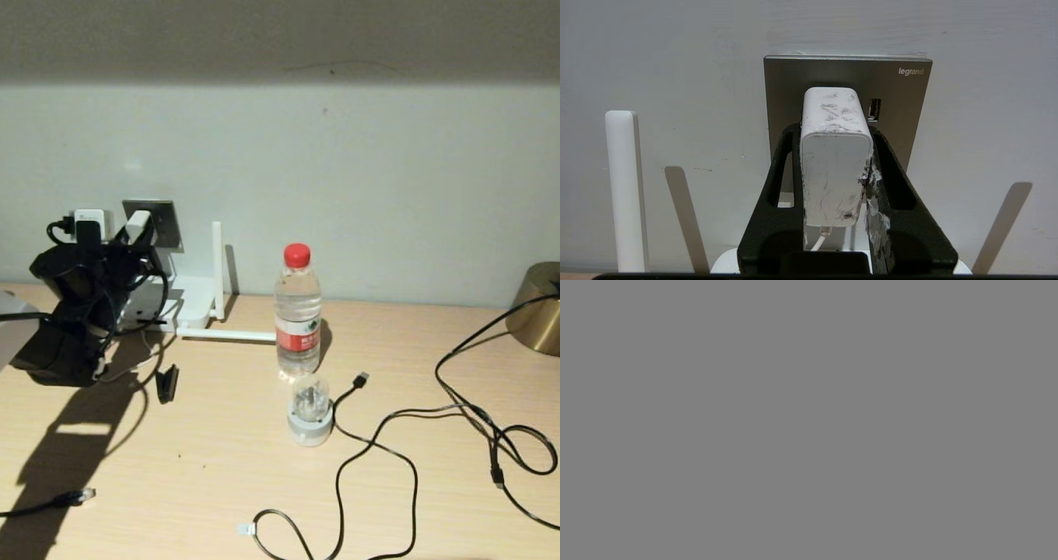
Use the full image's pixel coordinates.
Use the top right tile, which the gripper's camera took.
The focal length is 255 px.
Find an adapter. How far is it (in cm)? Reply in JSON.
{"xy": [835, 155], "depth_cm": 10.5}
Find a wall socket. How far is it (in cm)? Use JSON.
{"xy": [902, 113], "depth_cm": 15.0}
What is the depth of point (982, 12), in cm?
13.3
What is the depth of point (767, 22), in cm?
13.7
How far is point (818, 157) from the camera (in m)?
0.10
